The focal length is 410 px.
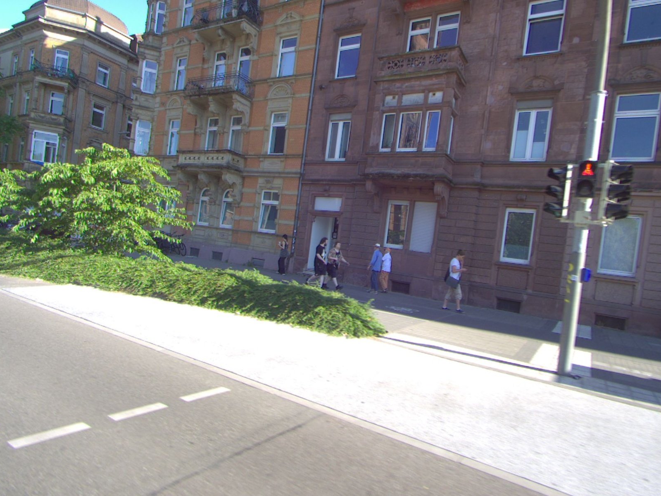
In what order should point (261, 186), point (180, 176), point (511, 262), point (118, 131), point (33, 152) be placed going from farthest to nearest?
point (118, 131) → point (33, 152) → point (180, 176) → point (261, 186) → point (511, 262)

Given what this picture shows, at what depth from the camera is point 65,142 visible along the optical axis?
3441 cm

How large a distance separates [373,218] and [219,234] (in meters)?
9.25

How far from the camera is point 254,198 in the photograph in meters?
20.7

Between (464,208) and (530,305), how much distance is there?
3.93 metres

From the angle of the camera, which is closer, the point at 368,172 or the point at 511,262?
the point at 511,262

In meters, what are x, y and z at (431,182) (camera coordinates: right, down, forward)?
(3.61, -2.24, 14.46)

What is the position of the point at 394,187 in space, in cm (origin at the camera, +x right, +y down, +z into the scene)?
(257, -233, 1623)

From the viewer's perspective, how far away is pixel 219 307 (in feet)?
28.0

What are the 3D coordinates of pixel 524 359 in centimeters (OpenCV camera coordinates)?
(346, 191, 709)

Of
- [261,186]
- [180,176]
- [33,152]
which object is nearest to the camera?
[261,186]

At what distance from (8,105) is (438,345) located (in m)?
44.7

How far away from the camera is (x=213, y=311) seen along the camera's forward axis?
330 inches

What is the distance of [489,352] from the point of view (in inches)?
291

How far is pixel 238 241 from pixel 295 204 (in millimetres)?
3991

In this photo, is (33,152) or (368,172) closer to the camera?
(368,172)

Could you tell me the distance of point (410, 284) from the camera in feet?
51.2

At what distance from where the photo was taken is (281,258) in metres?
17.8

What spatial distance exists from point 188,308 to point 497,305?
34.6ft

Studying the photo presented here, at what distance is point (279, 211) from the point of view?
19.6 metres

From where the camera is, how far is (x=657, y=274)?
38.4ft

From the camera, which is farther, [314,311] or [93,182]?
[93,182]

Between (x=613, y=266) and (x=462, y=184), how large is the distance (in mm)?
5494
